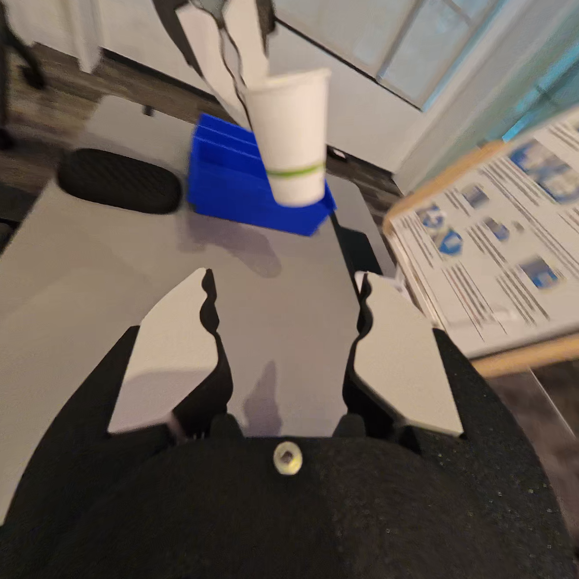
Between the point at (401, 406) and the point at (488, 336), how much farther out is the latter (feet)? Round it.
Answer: 1 ft
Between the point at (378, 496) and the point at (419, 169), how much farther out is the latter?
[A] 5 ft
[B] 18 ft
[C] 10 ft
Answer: C
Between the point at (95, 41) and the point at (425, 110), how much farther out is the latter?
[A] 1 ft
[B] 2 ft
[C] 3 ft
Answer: C
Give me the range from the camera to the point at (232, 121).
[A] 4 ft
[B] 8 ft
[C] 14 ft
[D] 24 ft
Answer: B
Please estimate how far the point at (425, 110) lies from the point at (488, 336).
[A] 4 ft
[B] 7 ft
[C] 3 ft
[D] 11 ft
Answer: D
